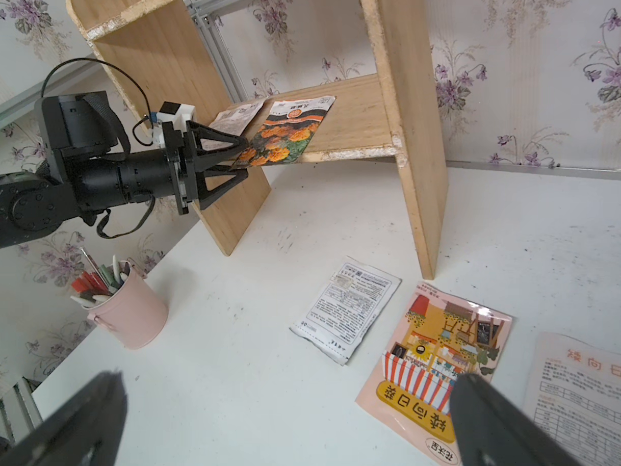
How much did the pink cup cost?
I can't tell its price from the photo.
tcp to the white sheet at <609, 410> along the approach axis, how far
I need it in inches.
5.5
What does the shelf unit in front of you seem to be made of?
It seems to be made of wood, possibly plywood.
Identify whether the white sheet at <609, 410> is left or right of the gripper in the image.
right
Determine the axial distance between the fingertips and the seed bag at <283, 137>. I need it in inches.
15.9
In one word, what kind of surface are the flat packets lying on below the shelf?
Table
